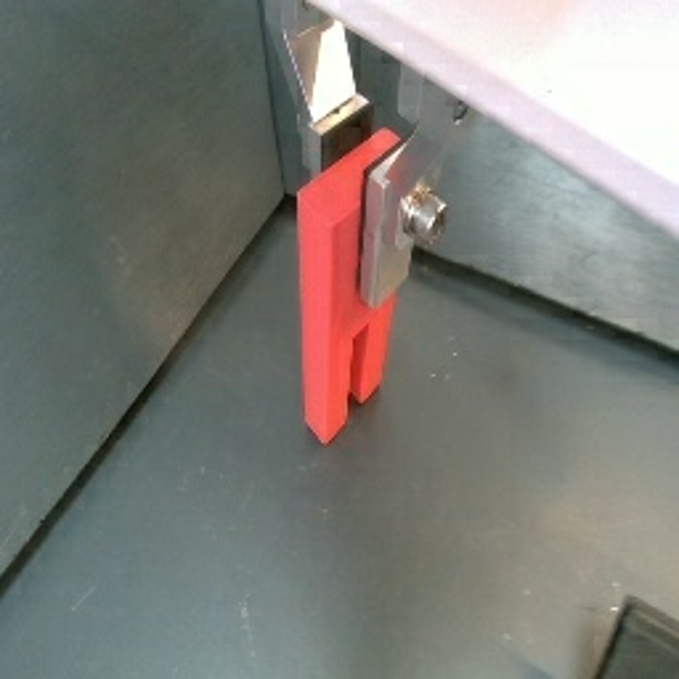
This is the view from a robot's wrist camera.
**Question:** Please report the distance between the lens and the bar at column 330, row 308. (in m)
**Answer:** 0.147 m.

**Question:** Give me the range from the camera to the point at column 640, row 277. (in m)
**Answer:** 0.211 m.

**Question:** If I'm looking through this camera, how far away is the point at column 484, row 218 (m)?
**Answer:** 0.237 m.

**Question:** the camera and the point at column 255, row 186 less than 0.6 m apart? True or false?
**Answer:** True.

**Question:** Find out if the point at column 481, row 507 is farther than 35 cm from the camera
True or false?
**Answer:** False.

